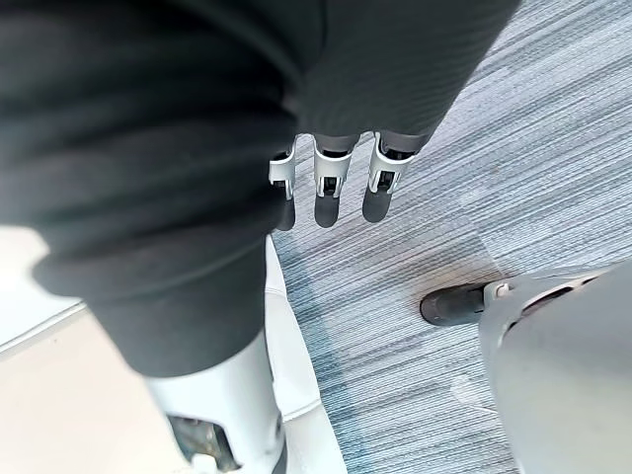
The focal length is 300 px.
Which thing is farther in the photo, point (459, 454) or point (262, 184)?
point (459, 454)

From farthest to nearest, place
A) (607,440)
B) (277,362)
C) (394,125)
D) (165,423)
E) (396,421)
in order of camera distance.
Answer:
(396,421)
(277,362)
(165,423)
(607,440)
(394,125)

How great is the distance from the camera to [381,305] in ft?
1.906

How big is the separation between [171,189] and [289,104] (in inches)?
1.24

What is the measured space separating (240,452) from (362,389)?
1.819 ft

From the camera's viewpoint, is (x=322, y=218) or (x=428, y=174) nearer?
(x=322, y=218)

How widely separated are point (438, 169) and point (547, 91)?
233mm

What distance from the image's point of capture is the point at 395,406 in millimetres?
552

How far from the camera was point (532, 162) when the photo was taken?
0.539 m

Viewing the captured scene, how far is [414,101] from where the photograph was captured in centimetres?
7.7

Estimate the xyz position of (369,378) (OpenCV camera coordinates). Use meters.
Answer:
(0.116, 0.249, 0.570)

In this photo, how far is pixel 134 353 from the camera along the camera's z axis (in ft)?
0.213

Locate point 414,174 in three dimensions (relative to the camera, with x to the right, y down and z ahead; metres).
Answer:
(0.212, -0.150, 0.601)

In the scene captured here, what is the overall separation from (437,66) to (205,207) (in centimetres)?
5.9

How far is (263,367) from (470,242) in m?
0.567

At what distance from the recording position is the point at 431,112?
8.4 cm

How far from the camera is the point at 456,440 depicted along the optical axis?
51.7cm

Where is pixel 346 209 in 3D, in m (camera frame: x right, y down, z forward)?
(0.079, -0.083, 0.634)

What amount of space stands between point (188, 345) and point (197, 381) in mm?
11

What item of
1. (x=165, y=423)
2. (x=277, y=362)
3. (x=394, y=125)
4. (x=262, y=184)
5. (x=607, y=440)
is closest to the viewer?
(x=262, y=184)

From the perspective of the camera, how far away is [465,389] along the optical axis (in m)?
0.524

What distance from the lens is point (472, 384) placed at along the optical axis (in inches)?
20.53

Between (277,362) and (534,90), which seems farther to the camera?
(534,90)
